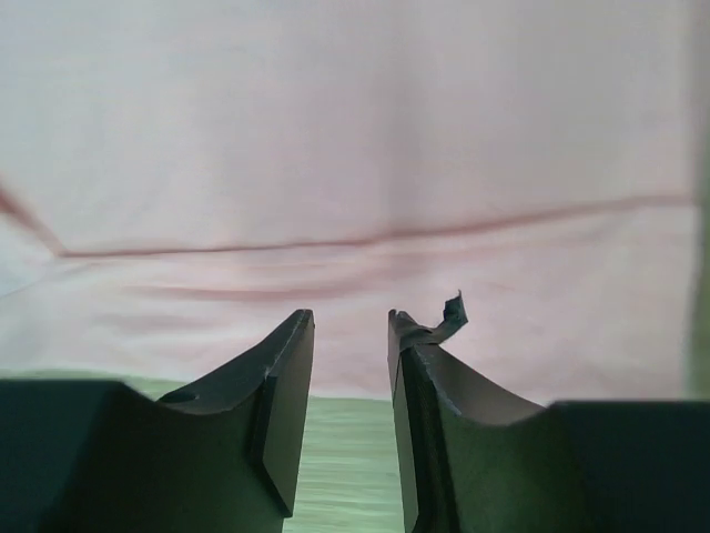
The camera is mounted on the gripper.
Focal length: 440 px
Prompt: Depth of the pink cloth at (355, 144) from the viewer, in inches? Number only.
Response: 9.7

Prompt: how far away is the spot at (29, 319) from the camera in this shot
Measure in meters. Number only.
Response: 0.381

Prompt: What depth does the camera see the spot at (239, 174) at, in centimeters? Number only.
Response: 27.6

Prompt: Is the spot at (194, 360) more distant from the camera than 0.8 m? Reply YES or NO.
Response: NO

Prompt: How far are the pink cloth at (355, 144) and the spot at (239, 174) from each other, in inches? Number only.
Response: 3.2

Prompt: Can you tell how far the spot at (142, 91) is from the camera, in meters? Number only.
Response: 0.281

